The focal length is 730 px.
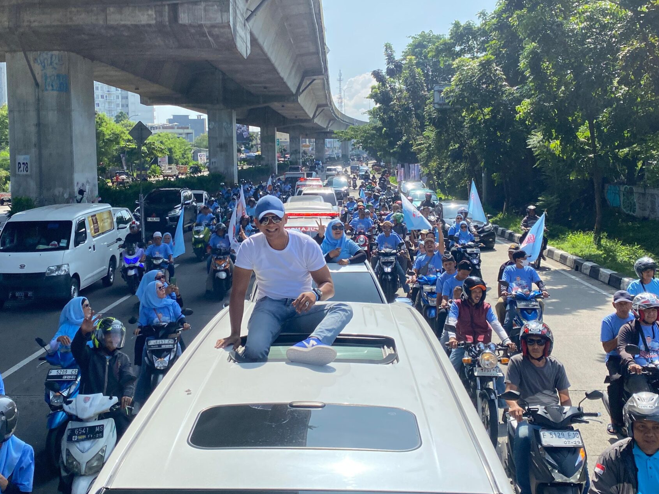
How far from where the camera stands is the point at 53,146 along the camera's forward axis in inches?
832

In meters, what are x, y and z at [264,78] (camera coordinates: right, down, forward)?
(-3.15, -8.19, 34.87)

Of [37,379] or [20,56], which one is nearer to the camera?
[37,379]

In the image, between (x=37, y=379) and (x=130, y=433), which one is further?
(x=37, y=379)

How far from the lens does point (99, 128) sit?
6154cm

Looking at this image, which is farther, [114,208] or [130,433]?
[114,208]

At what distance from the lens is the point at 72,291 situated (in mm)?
13384

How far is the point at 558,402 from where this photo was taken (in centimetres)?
543

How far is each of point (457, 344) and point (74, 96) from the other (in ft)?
57.7

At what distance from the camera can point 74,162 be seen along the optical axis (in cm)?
2118

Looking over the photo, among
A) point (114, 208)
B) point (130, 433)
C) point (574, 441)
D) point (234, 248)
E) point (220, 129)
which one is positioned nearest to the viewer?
point (130, 433)

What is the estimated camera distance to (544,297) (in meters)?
8.72

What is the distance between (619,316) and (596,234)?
1723 cm

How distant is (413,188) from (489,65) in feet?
20.0

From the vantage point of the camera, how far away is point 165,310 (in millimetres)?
7652

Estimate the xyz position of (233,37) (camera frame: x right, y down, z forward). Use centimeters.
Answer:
(-259, -563, 1926)

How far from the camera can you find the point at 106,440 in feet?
17.1

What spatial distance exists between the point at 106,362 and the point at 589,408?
18.0 ft

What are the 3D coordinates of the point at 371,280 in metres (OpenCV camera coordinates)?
(0.45, 0.36, 7.99)

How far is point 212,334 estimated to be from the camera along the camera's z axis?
3764 mm

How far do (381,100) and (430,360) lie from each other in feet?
195

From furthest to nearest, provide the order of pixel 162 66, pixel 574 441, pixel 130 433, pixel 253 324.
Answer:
pixel 162 66 → pixel 574 441 → pixel 253 324 → pixel 130 433

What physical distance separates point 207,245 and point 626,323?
12.4 metres
